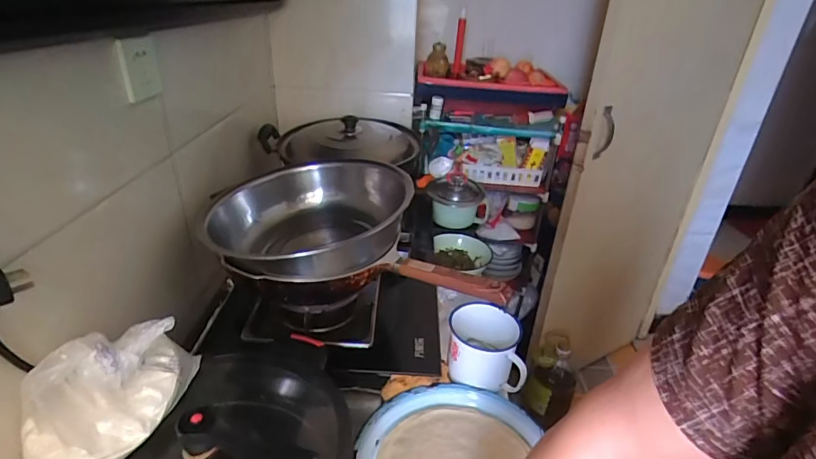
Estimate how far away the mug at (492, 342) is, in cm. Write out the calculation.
Edge pixels: (488, 302), (488, 391)
Real size ~ 16.0 cm
Size in the image = 391 - 302 = 89 px
Focal length ~ 450 px
Distance = focal length * real size / size in the image = 450 * 16.0 / 89 = 80.9 cm
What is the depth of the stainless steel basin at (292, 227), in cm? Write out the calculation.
Edge pixels: (197, 229), (402, 216)
Real size ~ 36.0 cm
Size in the image = sqrt((402 - 197)**2 + (229 - 216)**2) = 205 px
Distance = focal length * real size / size in the image = 450 * 36.0 / 205 = 79.0 cm
